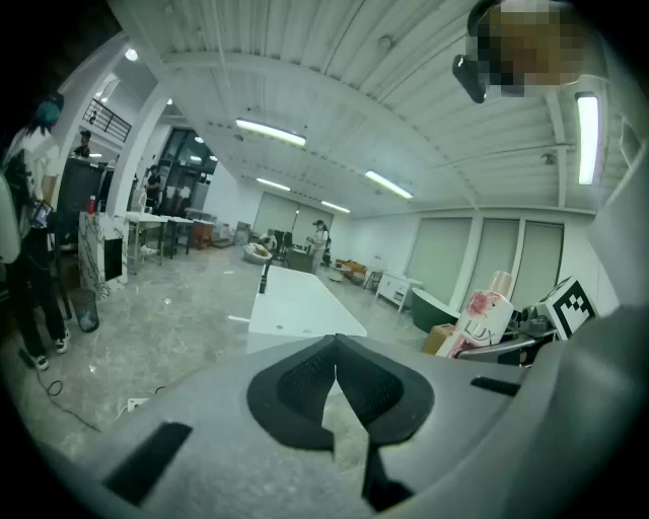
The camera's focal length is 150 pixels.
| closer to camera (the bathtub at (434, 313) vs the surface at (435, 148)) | The surface at (435, 148) |
